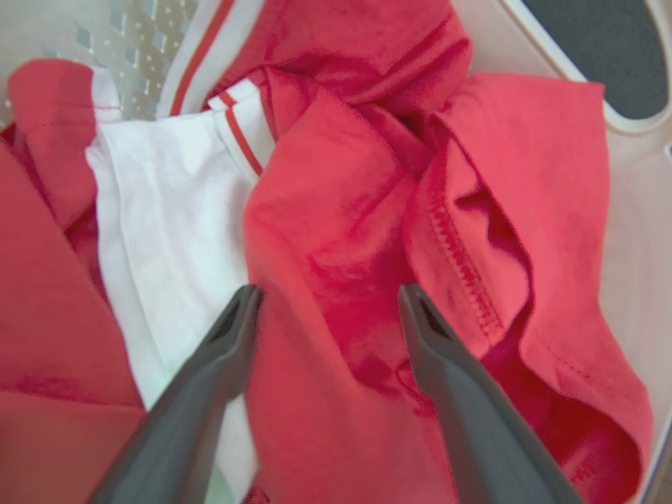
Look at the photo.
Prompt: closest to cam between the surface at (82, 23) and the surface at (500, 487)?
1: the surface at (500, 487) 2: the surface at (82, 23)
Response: 1

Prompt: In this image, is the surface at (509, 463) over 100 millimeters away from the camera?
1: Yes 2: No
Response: 2

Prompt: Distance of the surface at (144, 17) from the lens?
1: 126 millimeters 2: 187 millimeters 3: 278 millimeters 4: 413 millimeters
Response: 1

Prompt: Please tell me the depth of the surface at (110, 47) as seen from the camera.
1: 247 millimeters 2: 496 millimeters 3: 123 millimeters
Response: 3

